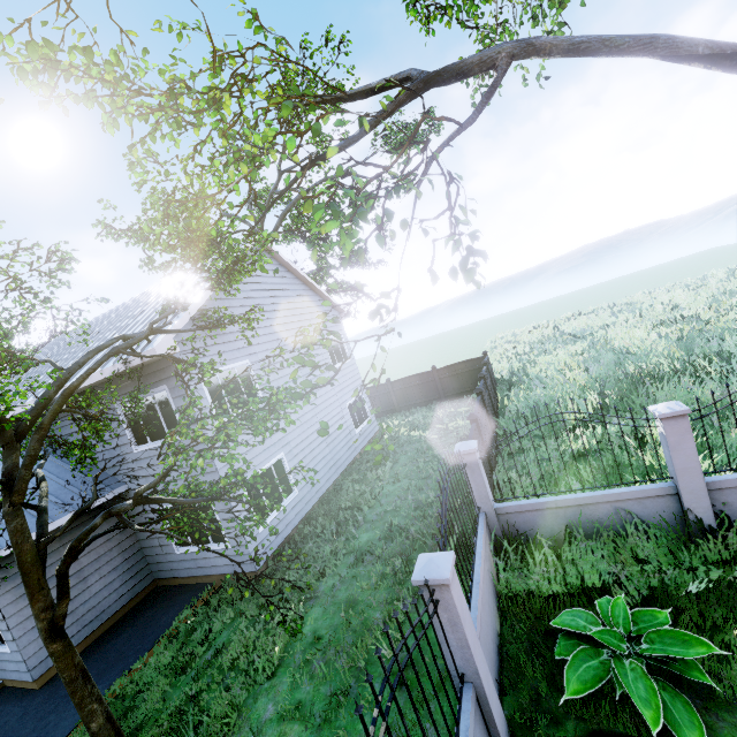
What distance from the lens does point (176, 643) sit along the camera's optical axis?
25.7 feet

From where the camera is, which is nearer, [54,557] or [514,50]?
[514,50]

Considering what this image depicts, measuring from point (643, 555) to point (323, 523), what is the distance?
7626 mm

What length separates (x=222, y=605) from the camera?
8.59m

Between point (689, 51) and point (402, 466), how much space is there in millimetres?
11734

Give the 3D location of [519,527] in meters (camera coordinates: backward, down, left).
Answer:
(-7.09, 3.07, -2.92)

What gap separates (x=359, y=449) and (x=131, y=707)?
1041cm

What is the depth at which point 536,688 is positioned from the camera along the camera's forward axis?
487cm

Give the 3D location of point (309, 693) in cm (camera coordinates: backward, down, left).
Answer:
(-566, 500, 91)

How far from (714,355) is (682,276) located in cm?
3436

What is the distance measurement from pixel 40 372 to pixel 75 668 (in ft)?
34.8

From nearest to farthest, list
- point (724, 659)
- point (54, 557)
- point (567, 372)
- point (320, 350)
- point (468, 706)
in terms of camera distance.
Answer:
point (468, 706)
point (724, 659)
point (54, 557)
point (320, 350)
point (567, 372)

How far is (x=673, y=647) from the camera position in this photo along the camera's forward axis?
166 inches

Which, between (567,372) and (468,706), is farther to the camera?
(567,372)

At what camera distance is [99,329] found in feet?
43.5

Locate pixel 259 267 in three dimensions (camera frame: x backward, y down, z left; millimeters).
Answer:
(-5016, -1371, 1481)

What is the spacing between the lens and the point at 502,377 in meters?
20.2

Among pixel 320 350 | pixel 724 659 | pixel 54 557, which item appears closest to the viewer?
pixel 724 659

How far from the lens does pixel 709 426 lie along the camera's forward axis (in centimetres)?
922

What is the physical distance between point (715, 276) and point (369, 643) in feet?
131

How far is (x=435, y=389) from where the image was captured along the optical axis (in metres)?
20.1

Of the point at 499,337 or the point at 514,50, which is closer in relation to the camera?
the point at 514,50

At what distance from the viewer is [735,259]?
38.9 metres
